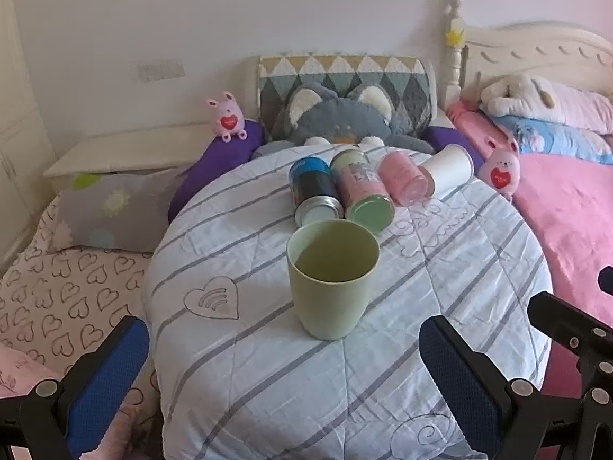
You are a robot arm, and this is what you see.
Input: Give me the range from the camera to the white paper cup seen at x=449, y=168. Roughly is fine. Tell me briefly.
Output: 47 cm, roughly.
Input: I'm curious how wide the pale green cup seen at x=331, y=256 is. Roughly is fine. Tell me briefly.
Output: The pale green cup seen at x=331, y=256: about 7 cm.
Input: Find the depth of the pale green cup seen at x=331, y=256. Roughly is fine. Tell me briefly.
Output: Estimated at 30 cm.
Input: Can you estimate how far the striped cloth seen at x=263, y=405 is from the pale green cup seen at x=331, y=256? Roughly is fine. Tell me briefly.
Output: Around 15 cm.
